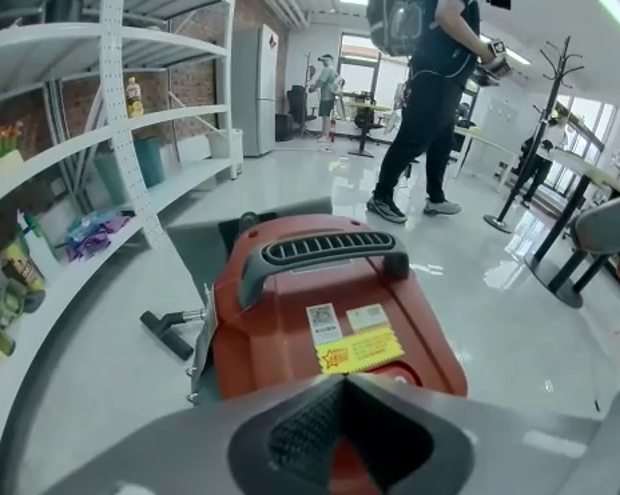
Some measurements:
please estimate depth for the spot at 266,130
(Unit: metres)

2.385 m

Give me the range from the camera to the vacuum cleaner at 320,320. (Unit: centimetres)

13.1 cm

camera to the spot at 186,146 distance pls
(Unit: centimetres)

181.4 cm

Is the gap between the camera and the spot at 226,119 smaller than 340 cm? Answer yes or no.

yes

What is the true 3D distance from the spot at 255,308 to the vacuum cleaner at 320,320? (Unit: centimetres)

4.5 cm

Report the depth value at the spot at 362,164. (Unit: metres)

2.391 m

